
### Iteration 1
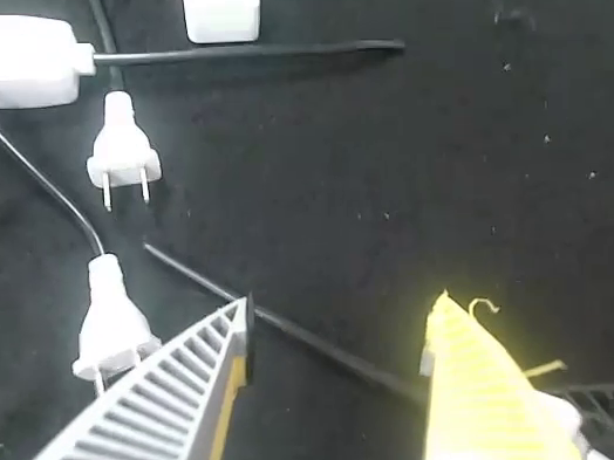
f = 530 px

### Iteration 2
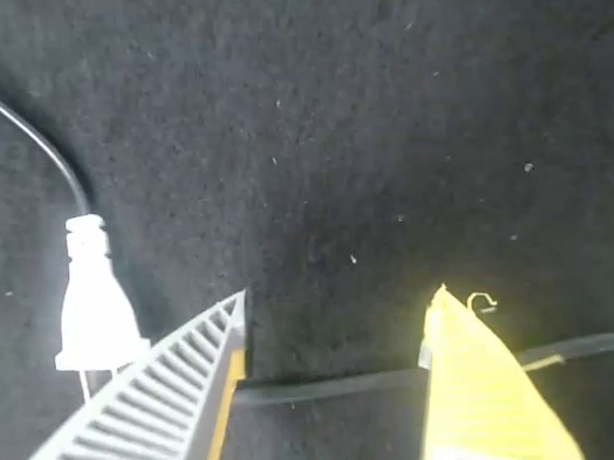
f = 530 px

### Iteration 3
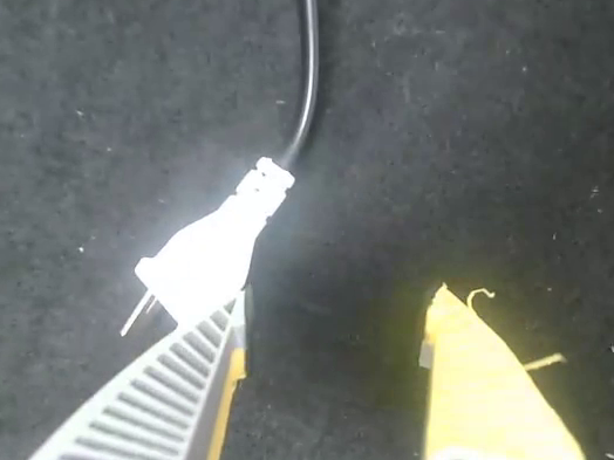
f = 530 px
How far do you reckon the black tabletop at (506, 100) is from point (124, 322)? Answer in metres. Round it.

0.10m

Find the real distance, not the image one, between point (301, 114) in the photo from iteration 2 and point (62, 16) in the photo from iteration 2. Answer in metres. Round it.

0.07m

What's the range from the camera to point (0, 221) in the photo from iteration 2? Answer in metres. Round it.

0.14m

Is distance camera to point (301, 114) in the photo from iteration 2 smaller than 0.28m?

yes

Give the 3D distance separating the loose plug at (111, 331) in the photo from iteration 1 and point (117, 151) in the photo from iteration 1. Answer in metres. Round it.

0.06m

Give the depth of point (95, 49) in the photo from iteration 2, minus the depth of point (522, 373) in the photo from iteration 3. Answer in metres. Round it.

0.04m

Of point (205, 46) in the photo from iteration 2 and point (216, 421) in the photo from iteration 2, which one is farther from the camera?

point (205, 46) in the photo from iteration 2

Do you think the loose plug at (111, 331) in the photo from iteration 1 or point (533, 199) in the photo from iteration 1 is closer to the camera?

the loose plug at (111, 331) in the photo from iteration 1

